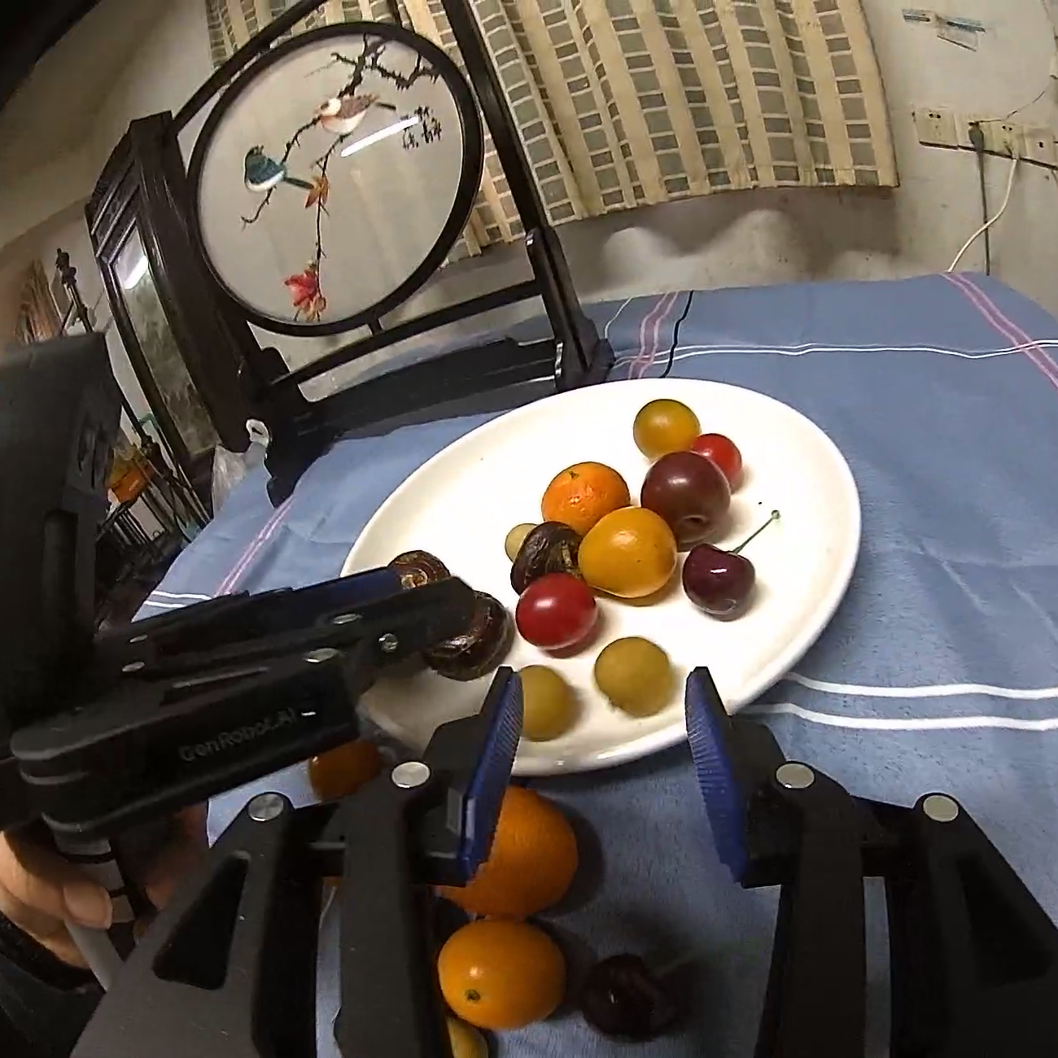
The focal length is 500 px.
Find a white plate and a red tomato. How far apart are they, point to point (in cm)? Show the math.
White plate: pixel (460, 504), depth: about 30.2 cm
Red tomato: pixel (554, 611), depth: about 18.6 cm
Gap in the image plane: about 8.8 cm
Depth gap = 30.2 - 18.6 = 11.6 cm
Total distance = sqrt(gap in the image plane^2 + depth gap^2) = sqrt(8.8^2 + 11.6^2) = 14.6 cm
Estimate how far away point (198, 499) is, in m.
1.534
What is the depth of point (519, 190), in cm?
28.1
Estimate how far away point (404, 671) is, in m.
0.207
